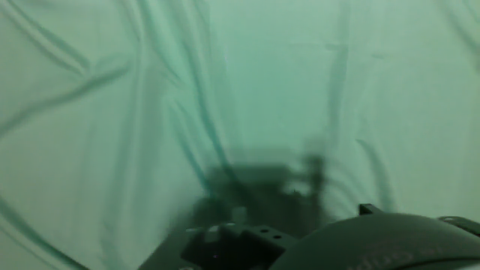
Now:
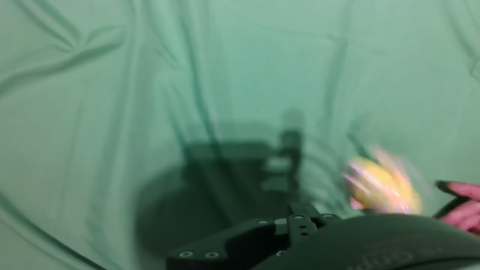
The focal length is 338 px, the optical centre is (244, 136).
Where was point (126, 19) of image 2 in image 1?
[131, 44]
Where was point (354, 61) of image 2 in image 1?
[356, 67]
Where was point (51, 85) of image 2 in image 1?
[64, 110]
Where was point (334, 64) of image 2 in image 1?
[335, 72]
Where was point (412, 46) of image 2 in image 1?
[414, 47]
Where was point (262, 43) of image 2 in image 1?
[262, 56]
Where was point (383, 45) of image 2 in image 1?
[384, 49]
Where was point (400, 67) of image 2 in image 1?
[404, 70]
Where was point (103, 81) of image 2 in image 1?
[112, 104]
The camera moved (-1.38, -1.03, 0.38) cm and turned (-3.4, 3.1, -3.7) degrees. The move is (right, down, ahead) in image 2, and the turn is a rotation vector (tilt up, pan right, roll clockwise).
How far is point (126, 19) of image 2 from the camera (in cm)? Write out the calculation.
Match in image 1: (131, 44)
Lens distortion: small
Corrected for the turn = (131, 44) rotated by (3.4, -3.1, 3.7) degrees = (115, 12)
Shift in x = 115 - 126 = -11 px
Pixels from centre = 115 - 244 = -129 px
Depth = (focal length · move right - pixels from centre · move ahead) / shift = (338 · (-1.38) - (-129) · 0.38) / (-11) = (-466.44 - (-49.02)) / (-11) = -417.42 / (-11) = 37.9 cm
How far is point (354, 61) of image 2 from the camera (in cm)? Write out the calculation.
Match in image 1: (356, 67)
Lens distortion: small
Corrected for the turn = (356, 67) rotated by (3.4, -3.1, 3.7) degrees = (342, 54)
Shift in x = 342 - 354 = -12 px
Pixels from centre = 342 - 244 = 98 px
Depth = (focal length · move right - pixels from centre · move ahead) / shift = (338 · (-1.38) - 98 · 0.38) / (-12) = (-466.44 - 37.24) / (-12) = -503.68 / (-12) = 42.0 cm
